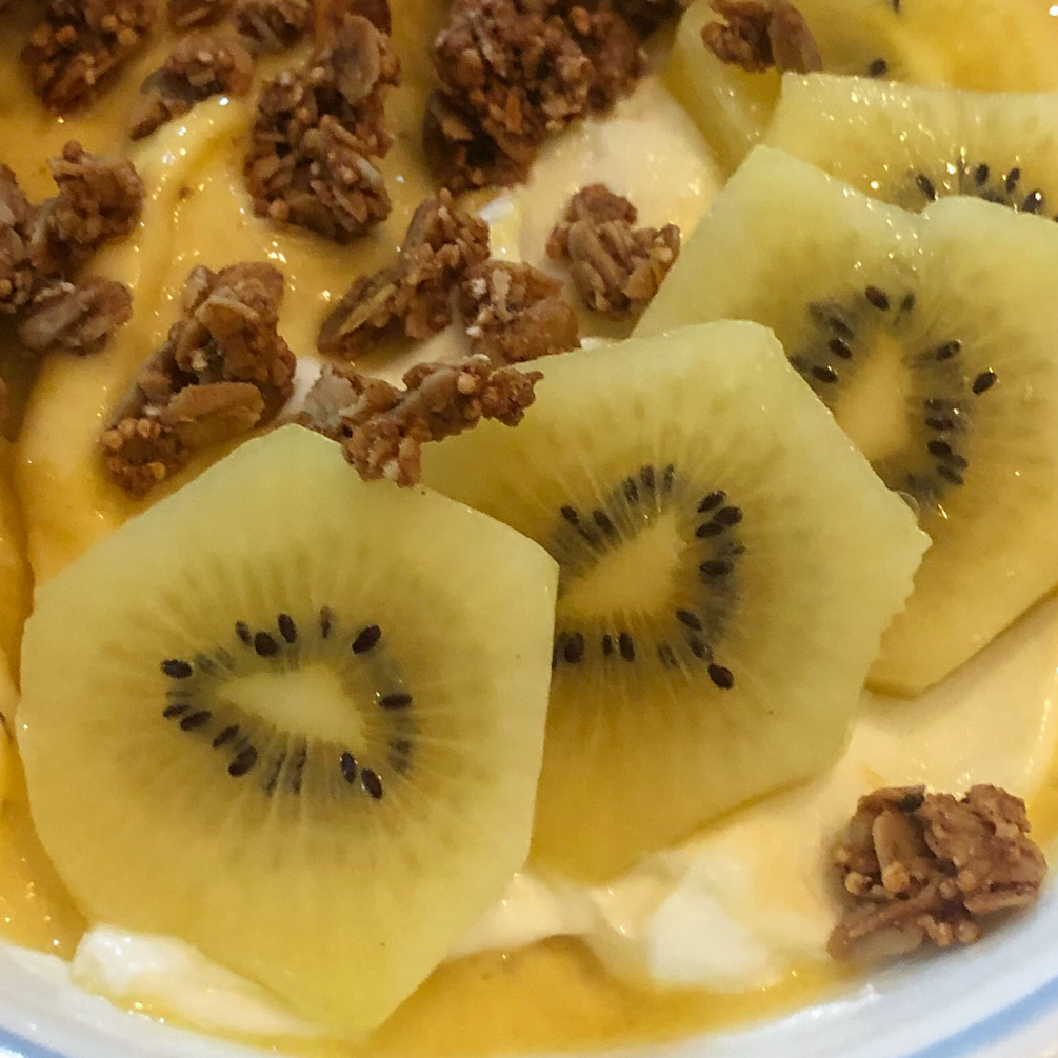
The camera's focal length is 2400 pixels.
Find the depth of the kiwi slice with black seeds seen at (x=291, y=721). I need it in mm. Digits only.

177

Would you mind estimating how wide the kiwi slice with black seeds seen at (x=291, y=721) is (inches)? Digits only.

1.6

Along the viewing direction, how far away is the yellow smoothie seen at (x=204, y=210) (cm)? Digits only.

20.3

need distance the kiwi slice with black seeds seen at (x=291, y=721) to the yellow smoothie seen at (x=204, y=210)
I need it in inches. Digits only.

1.9

